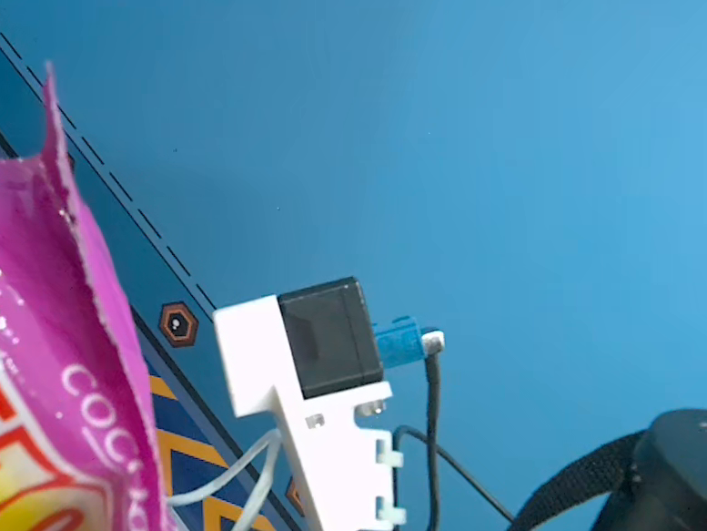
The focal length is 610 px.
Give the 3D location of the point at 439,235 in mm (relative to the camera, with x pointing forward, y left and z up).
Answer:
(502, -56, 19)

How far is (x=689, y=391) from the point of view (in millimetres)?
486

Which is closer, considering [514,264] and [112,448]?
[112,448]

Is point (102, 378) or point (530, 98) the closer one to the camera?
point (102, 378)

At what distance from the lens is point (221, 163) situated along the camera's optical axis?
1.744 ft

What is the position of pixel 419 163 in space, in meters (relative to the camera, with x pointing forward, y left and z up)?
(0.494, -0.041, 0.068)

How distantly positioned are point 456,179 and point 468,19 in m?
0.099

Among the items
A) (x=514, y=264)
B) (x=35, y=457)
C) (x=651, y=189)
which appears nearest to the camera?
(x=35, y=457)

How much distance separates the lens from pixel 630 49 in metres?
0.449

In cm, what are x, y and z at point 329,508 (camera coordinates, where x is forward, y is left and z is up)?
(17.5, 0.7, -6.5)

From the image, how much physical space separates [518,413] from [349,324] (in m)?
0.360

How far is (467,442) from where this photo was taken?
0.531m

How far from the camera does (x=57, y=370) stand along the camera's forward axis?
0.082m

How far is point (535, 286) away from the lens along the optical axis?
0.494 metres

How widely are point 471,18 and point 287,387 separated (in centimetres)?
35.1

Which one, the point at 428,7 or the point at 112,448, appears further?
the point at 428,7

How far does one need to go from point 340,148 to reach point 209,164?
116 millimetres

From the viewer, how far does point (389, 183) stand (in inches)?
19.75

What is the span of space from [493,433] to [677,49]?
0.263 metres

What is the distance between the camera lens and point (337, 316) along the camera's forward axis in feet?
0.622

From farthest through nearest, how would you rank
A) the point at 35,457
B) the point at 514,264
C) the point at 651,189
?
the point at 514,264
the point at 651,189
the point at 35,457

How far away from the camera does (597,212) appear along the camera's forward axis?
47.4cm

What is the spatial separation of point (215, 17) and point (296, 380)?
1.322 ft
